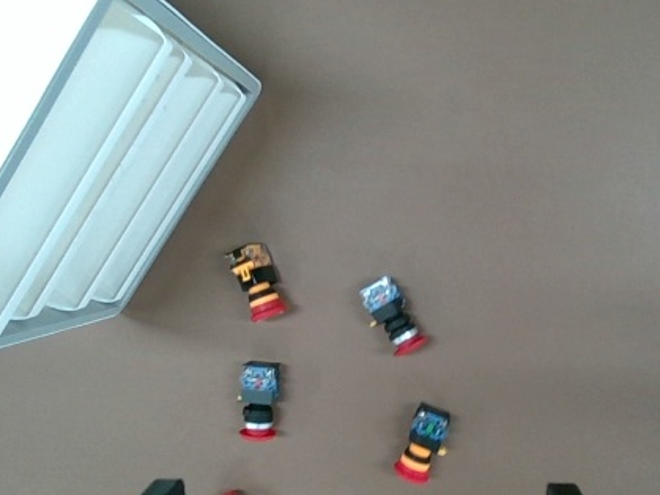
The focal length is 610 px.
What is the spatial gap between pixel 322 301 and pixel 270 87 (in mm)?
225

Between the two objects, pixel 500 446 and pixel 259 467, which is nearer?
pixel 500 446

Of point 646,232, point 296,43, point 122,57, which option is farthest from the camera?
point 296,43

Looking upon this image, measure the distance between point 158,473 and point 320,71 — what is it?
1.521 feet

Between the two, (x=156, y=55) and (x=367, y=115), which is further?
(x=367, y=115)

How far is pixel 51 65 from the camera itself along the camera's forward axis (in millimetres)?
369

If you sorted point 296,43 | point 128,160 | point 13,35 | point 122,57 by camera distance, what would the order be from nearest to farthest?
point 13,35, point 122,57, point 128,160, point 296,43

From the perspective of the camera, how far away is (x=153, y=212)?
0.61 m

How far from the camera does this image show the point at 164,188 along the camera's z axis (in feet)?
1.98

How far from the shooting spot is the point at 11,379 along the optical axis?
2.304ft

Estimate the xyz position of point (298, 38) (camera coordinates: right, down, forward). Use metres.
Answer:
(-0.030, -0.209, 0.636)

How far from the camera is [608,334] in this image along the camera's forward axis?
59.3 cm

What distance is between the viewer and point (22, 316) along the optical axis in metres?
0.51

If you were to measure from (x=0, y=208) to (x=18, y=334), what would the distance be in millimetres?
143

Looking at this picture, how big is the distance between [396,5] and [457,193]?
0.20 metres

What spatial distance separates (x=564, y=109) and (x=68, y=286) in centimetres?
49.1

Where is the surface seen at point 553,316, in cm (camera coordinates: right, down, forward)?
(23.0, 7.0, 60.2)

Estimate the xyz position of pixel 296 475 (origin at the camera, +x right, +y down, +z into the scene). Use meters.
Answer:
(-0.035, 0.246, 0.653)

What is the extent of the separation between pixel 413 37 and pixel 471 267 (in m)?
0.24

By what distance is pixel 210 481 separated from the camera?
2.196 ft

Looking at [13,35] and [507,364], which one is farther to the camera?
[507,364]

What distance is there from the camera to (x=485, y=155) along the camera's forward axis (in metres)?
0.61

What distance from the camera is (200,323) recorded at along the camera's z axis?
66.4 centimetres
